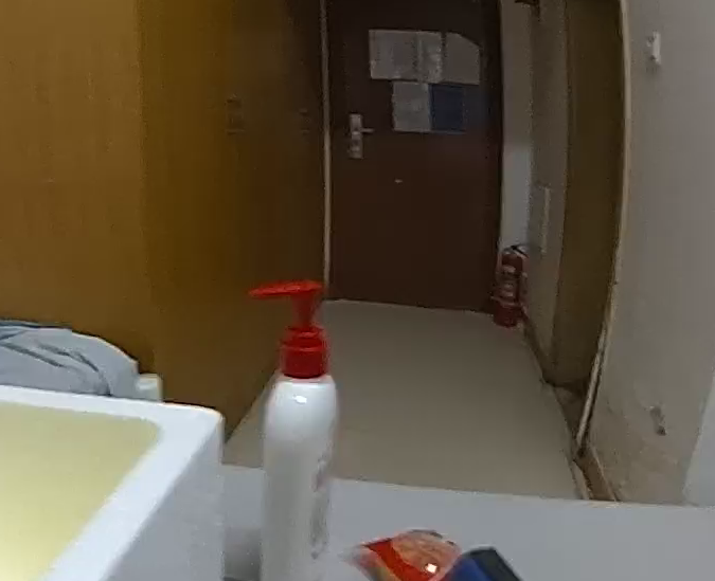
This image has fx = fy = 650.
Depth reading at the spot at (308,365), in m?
roughly 0.36 m

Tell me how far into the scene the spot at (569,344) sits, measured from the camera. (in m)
roughly 2.74 m

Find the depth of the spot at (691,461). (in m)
roughly 1.23 m

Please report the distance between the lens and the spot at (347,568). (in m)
roughly 0.41 m

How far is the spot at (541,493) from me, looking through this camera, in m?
roughly 1.91 m

